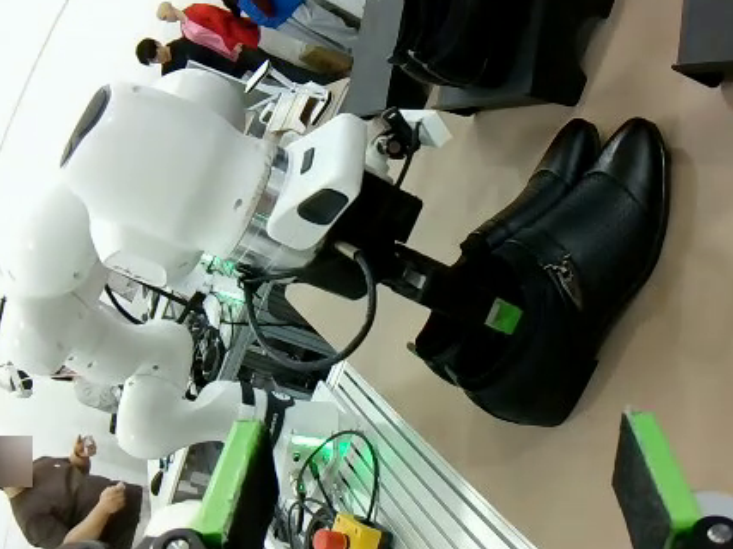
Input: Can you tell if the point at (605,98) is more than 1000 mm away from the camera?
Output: nope
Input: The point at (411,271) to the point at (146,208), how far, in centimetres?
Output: about 19.3 cm
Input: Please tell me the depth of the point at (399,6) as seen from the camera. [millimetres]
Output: about 646 mm
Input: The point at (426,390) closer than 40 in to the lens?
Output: yep
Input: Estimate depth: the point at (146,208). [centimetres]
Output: about 37.0 cm
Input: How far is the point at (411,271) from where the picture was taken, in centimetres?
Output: about 45.3 cm
